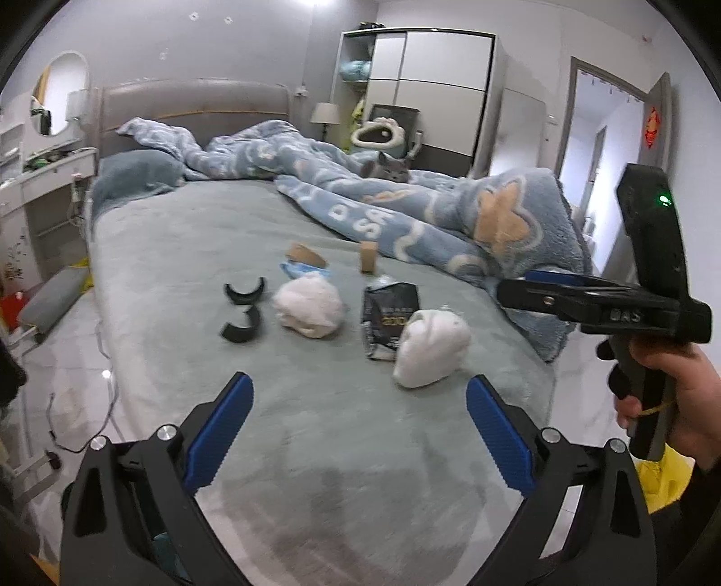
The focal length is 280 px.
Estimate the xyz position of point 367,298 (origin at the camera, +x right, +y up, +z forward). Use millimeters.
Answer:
(9, 0, 269)

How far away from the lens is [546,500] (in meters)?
0.041

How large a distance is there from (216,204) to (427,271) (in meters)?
0.564

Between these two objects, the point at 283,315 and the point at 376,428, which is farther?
the point at 283,315

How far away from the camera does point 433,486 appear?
0.155 m

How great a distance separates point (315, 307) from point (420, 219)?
0.310 metres

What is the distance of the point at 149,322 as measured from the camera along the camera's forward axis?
0.256 metres

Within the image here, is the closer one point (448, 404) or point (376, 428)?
point (376, 428)

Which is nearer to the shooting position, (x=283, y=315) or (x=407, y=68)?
(x=283, y=315)

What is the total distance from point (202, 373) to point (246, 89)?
209.2 cm

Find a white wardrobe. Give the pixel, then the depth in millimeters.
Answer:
[433,86], 1703 millimeters

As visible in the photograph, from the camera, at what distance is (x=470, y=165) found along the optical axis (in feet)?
6.038

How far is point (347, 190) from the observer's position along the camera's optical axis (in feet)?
1.879

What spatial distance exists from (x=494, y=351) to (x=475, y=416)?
0.211 metres

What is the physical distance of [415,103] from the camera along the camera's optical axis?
6.071ft

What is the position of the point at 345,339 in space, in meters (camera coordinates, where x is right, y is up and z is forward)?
(-0.013, -0.041, 0.277)

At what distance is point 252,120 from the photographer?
1566 mm

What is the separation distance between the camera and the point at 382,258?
0.460m
